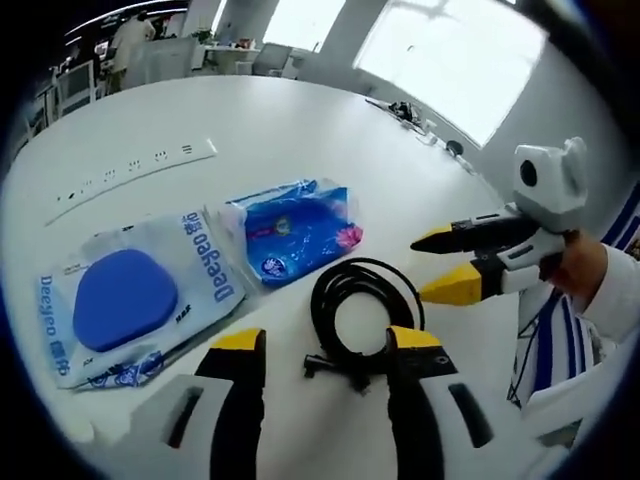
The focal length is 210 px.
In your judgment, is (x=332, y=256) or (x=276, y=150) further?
(x=276, y=150)

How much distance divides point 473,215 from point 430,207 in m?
0.243

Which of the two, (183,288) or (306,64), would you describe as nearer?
(183,288)

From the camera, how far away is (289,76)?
86.79 inches

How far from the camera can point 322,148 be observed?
1.197 feet

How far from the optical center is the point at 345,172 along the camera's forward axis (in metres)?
0.337

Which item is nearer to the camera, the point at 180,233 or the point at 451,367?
the point at 451,367

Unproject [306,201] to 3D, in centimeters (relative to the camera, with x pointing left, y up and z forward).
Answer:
(2.0, 3.7, 21.0)

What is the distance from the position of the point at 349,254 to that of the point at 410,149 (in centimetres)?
56.9

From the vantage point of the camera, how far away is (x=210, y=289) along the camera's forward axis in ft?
0.441

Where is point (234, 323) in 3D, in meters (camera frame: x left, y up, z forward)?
(0.070, -0.065, 0.139)

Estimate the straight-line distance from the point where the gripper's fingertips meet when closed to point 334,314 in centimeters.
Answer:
4.3

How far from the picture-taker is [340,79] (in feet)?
6.802

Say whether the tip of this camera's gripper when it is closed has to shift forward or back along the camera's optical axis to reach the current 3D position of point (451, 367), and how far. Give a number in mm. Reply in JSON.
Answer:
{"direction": "back", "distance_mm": 60}

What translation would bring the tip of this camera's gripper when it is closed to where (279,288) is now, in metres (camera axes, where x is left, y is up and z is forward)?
(0.038, 0.008, 0.048)

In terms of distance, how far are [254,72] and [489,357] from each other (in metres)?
3.101

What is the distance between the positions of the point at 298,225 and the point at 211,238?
8.7 cm

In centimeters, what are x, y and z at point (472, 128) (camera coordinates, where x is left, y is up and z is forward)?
(-138.1, 103.8, 143.9)

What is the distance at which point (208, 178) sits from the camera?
0.217m

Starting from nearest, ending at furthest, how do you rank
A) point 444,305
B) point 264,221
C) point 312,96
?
point 264,221
point 444,305
point 312,96

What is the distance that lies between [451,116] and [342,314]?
2.201m

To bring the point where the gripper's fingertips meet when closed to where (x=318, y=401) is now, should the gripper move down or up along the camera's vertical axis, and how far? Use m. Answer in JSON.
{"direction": "down", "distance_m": 0.072}

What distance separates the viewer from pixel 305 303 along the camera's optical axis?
6.81 inches

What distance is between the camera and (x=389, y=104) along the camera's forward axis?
1.268 m

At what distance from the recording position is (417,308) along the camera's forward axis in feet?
0.701

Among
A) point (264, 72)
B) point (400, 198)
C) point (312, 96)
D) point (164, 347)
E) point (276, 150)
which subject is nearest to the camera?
point (164, 347)

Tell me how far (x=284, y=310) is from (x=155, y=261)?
115 millimetres
